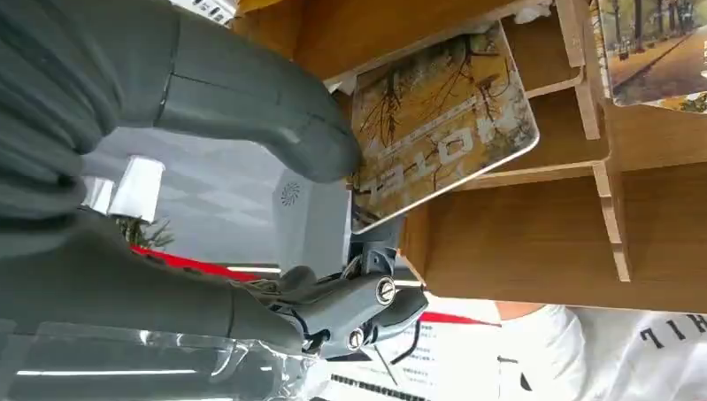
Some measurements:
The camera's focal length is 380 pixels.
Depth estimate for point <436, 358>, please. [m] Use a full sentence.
Point <436, 358> is at a depth of 4.876 m.
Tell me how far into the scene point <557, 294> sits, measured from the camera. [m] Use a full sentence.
The camera depth at point <557, 294> is 0.165 m.
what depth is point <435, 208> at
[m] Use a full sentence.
The distance from the camera to point <435, 208> is 0.219 m.
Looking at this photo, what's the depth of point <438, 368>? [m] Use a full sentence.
In this image, the depth of point <438, 368> is roughly 4.831 m.
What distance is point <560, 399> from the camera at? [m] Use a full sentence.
Point <560, 399> appears at a camera distance of 0.632 m.
